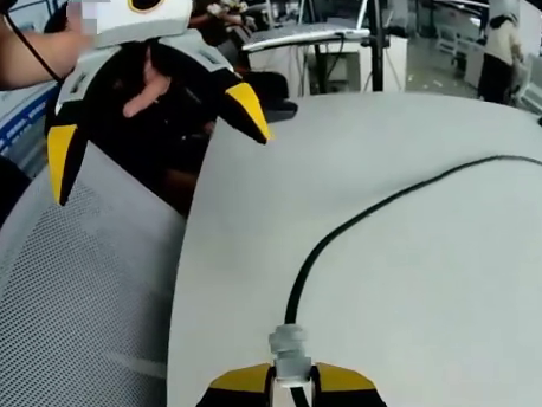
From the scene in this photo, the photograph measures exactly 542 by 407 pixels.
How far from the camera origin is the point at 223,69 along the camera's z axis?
0.554 feet

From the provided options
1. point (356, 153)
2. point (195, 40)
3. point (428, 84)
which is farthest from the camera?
point (428, 84)

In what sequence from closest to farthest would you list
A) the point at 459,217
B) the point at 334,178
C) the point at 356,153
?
the point at 459,217 → the point at 334,178 → the point at 356,153

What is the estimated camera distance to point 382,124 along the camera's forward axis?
0.388 metres

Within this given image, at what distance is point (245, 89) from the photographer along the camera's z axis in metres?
0.167

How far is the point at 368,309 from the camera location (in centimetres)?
17.9

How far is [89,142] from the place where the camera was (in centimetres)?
24.6

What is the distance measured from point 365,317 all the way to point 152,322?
222 mm

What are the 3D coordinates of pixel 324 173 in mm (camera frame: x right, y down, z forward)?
(68, -39, 312)

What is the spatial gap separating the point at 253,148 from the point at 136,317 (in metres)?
0.291

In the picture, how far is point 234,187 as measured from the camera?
325mm

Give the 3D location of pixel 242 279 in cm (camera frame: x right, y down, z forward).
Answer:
(-2.7, 7.0, 22.3)

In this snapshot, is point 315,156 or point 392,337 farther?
point 315,156

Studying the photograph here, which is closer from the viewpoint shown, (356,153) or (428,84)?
(356,153)

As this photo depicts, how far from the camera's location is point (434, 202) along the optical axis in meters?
0.247

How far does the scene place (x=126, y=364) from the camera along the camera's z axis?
18.3 cm

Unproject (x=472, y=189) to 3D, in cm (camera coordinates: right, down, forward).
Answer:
(26.2, -3.0, 25.1)

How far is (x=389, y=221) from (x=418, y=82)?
3.360 m

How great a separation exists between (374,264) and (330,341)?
0.269 feet

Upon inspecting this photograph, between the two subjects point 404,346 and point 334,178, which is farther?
point 334,178

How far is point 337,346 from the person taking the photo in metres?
0.163

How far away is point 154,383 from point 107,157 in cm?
27.1

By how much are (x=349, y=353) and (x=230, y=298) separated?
114 mm
